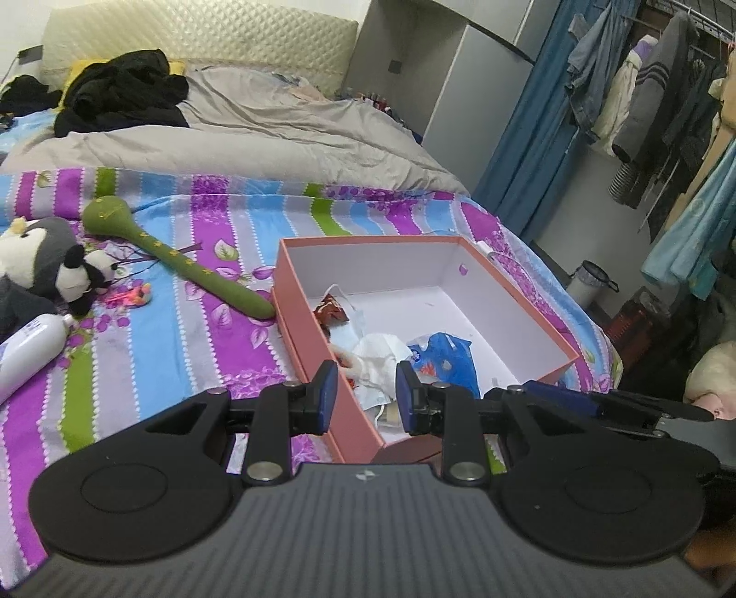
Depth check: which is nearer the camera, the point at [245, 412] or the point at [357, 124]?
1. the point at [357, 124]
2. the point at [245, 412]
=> 2.
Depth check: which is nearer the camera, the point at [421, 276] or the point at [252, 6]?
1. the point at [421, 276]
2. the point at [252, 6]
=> 1.
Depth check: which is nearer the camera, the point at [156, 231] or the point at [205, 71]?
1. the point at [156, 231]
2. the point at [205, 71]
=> 1.
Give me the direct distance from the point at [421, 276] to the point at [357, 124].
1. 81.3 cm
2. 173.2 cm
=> 1.
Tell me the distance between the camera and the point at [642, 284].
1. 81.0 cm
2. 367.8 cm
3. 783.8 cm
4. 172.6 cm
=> 4.
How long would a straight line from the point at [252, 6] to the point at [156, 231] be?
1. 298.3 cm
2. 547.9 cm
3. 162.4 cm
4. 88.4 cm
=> 3.
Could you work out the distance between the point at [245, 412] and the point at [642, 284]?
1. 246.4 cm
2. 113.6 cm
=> 1.
